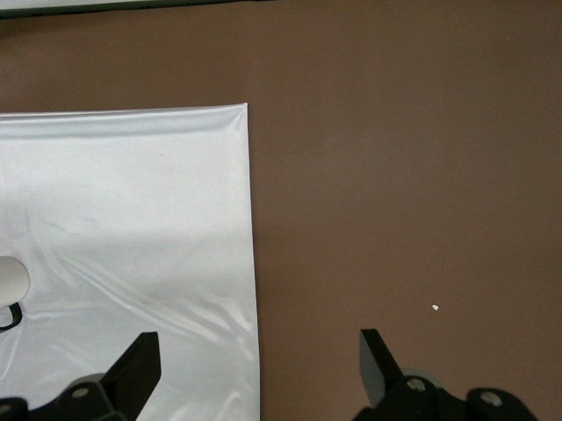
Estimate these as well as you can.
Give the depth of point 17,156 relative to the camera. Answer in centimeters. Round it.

58 cm

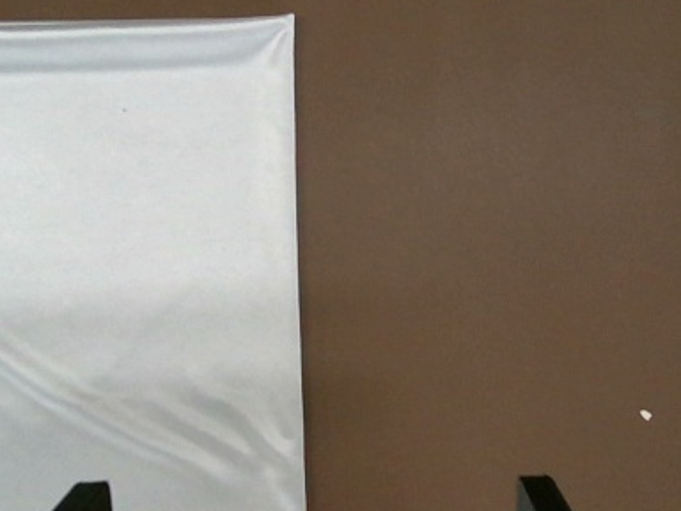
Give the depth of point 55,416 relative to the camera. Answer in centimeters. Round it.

59 cm

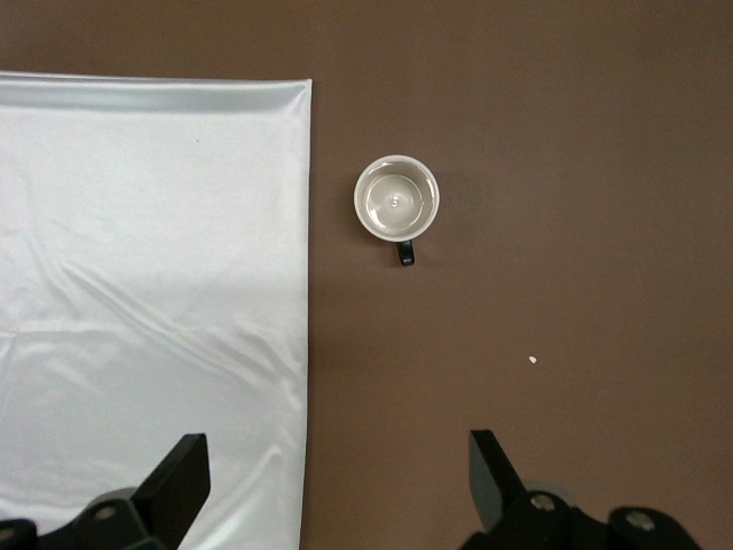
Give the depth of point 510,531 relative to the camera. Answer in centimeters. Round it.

9 cm

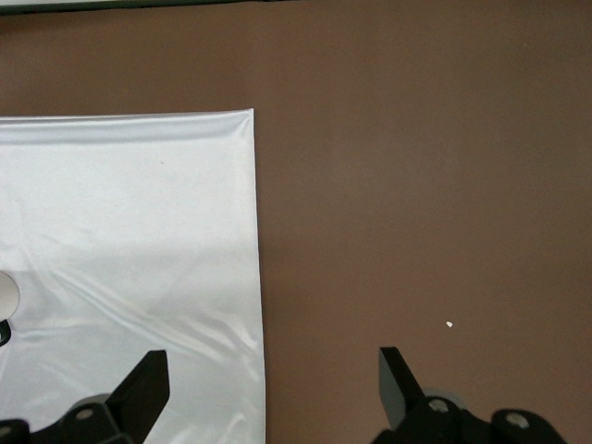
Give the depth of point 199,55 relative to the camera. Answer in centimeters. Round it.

56 cm

